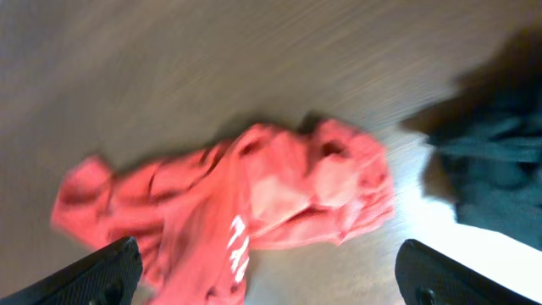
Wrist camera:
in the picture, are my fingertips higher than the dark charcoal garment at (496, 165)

no

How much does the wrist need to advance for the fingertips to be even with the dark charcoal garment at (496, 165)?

approx. 7.5 inches

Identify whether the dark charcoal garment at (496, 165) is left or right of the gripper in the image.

right

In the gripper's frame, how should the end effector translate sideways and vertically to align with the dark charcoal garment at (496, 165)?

9.7 inches right; 2.6 inches down

